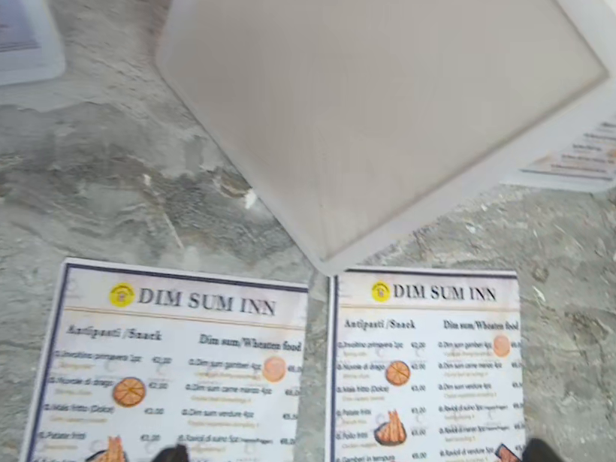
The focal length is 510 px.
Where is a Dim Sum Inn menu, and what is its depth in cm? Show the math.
Location: (173, 353)
Edge pixels: (25, 438), (292, 460)
Apparent span = √((292 − 25)² + (460 − 438)²) = 268 px
True span ≈ 13.7 cm
Depth = focal length × true span / apparent span = 510 × 13.7 / 268 = 26.1 cm
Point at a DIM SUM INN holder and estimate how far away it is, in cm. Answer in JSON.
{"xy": [398, 37], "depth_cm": 20.2}
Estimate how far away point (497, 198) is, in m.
0.372
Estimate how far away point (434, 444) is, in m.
0.317
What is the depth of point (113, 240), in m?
0.286
